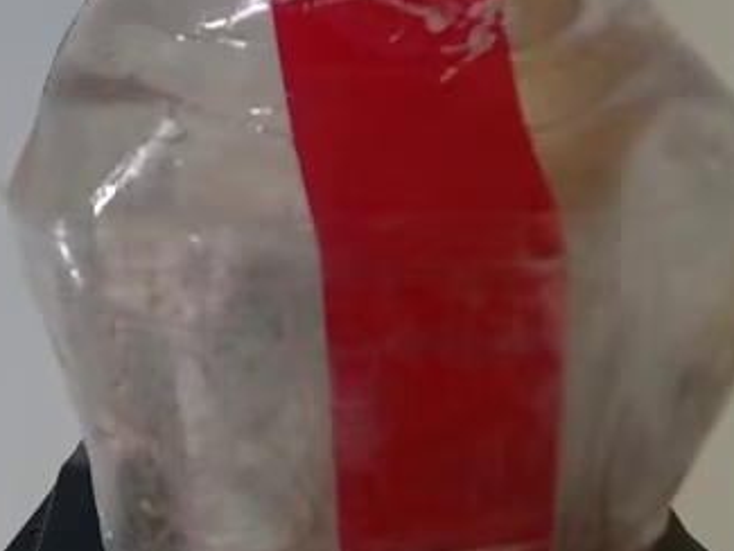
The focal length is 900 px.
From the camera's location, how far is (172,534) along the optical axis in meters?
0.059

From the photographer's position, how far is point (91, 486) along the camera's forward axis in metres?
0.070

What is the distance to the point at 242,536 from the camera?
0.058 meters

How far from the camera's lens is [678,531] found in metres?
0.073
